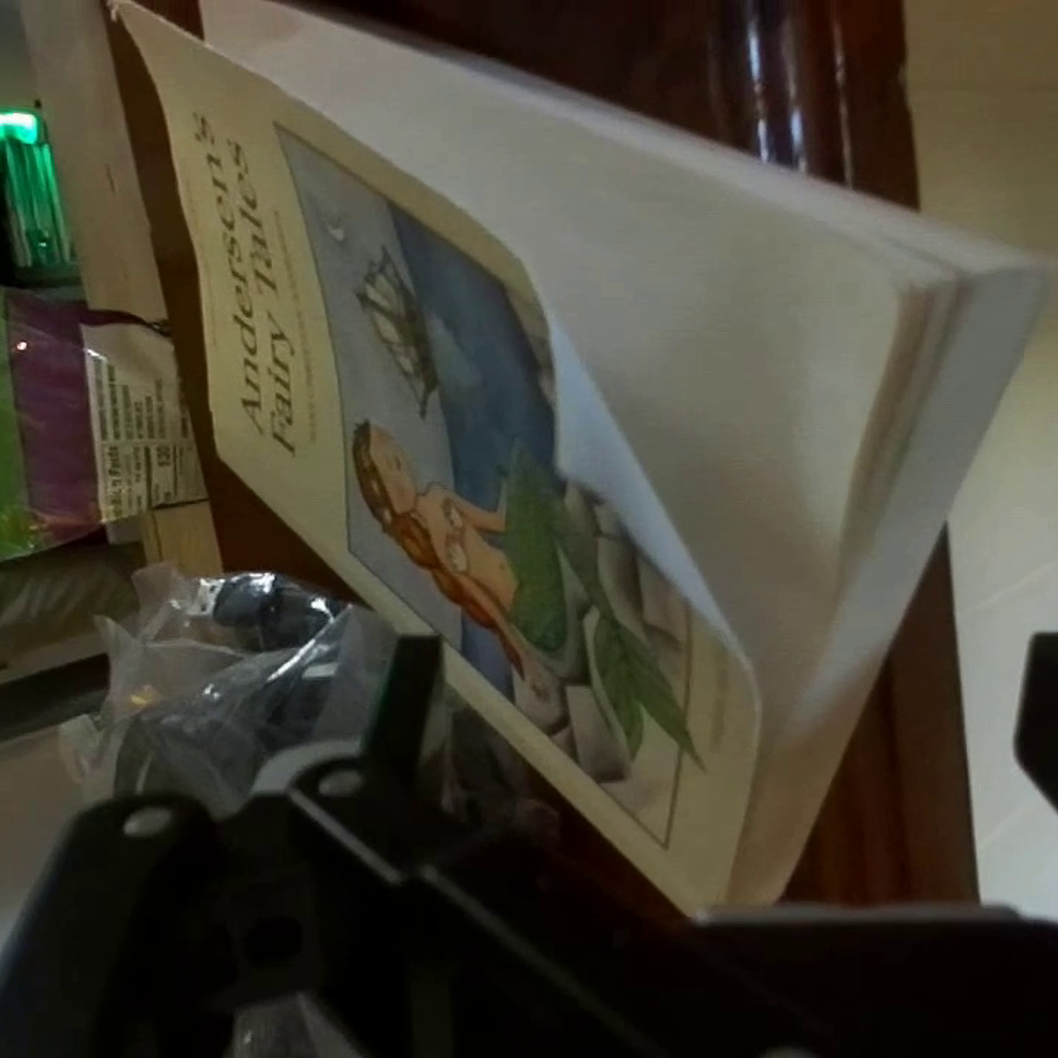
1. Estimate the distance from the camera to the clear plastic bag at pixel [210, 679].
26 cm
